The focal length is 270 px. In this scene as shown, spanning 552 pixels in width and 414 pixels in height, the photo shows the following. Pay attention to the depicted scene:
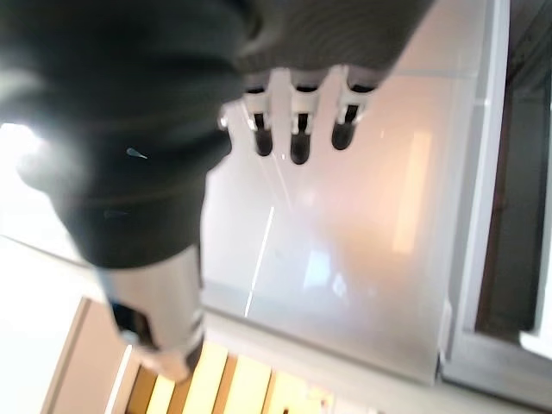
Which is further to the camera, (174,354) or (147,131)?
(174,354)

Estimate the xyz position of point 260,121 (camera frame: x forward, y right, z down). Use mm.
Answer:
(167, -1, -61)

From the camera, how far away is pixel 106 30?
0.140 feet

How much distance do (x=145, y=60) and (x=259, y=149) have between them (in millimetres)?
145

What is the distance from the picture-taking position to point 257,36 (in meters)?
0.06

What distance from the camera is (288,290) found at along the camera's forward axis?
374mm

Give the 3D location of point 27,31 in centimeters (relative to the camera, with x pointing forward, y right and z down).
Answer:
(4.0, -3.6, -2.9)

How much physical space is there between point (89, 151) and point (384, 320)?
0.36 metres

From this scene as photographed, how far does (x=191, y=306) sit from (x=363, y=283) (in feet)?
1.05

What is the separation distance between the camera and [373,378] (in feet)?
0.96

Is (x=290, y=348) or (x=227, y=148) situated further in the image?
(x=290, y=348)

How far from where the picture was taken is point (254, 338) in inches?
12.96

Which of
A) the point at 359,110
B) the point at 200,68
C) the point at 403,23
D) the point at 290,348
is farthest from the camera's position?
the point at 290,348

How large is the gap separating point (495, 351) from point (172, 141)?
39.7 centimetres

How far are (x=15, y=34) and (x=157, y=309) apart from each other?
0.06 m

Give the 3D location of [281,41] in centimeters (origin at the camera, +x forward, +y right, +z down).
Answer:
(6.7, 0.5, -4.4)

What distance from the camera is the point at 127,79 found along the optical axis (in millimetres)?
46

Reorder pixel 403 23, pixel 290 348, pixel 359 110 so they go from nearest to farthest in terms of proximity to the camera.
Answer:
pixel 403 23, pixel 359 110, pixel 290 348

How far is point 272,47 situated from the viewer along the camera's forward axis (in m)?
0.07

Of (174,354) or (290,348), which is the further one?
(290,348)

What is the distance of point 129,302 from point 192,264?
1.8 centimetres

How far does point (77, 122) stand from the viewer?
49 millimetres

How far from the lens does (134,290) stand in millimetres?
67
